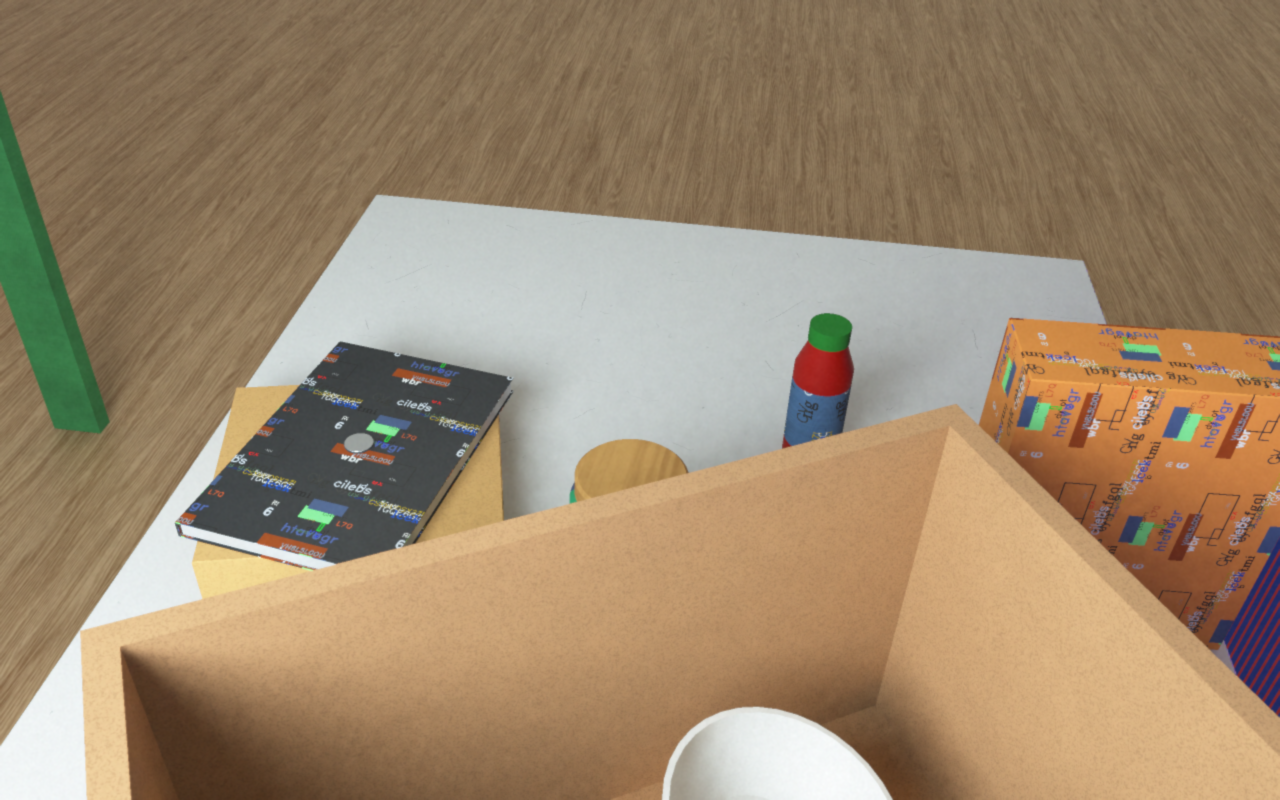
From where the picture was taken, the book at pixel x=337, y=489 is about 0.74m away.
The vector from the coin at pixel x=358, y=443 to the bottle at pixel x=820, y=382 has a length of 0.33m.
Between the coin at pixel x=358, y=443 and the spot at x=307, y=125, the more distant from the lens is the spot at x=307, y=125.
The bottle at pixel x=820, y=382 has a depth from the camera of 0.79m.
